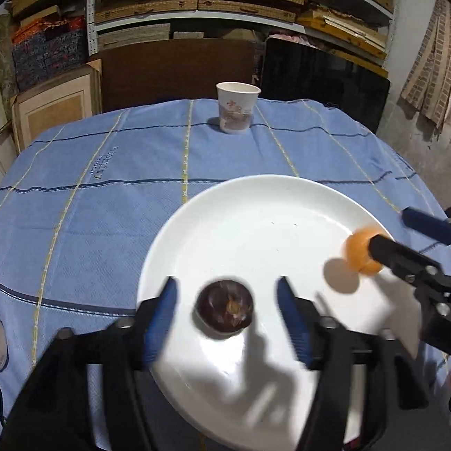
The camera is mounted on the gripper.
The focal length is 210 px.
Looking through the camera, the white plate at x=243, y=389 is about 0.121 metres away.
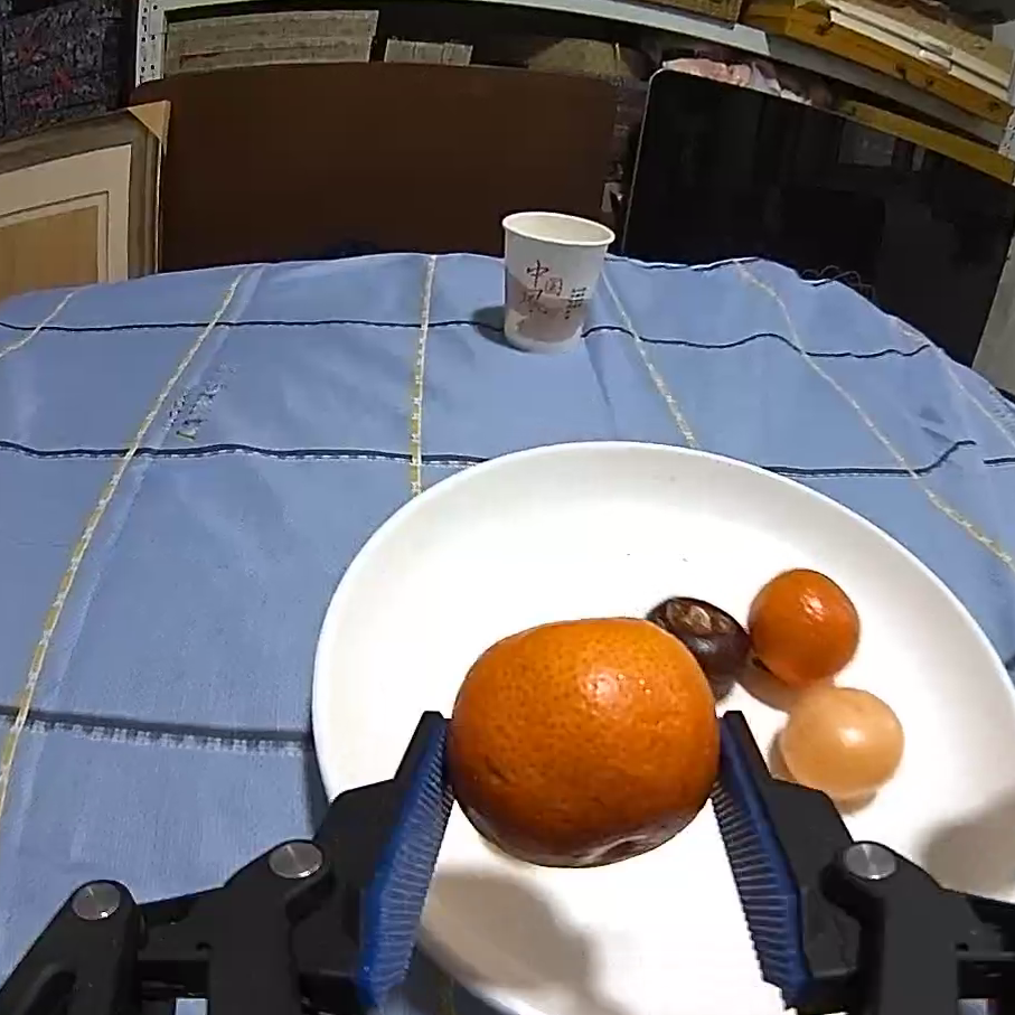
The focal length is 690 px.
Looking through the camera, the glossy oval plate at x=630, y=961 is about 0.169 metres away.
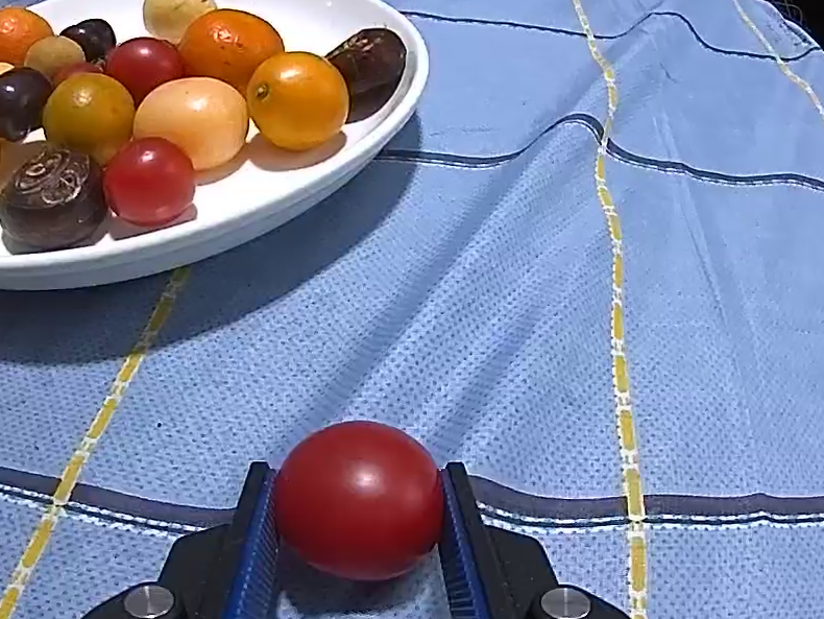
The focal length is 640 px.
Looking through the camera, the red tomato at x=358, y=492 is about 0.107 metres away.
